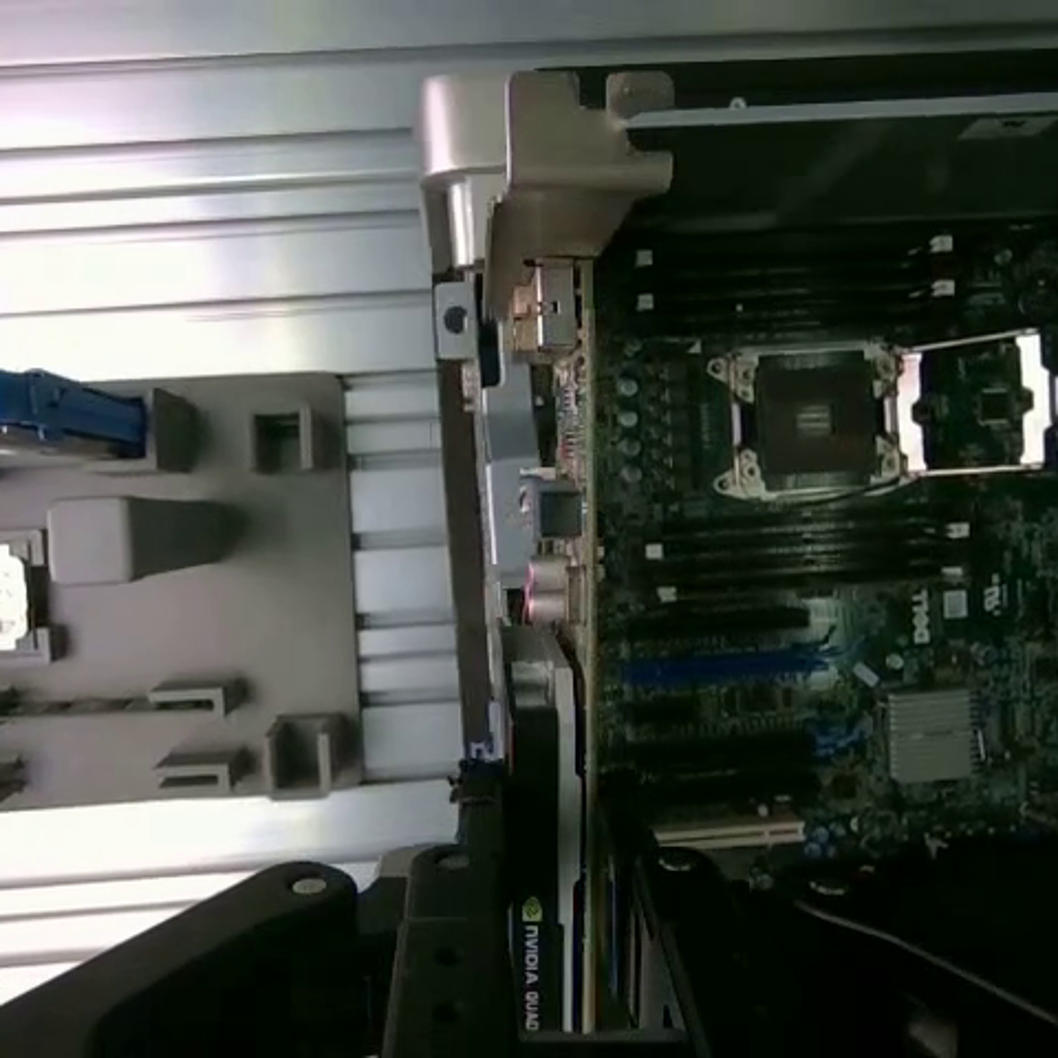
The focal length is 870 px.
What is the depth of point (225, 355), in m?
0.429
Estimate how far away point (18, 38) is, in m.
0.420
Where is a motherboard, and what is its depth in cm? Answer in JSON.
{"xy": [843, 483], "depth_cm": 42.4}
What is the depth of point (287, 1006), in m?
0.093
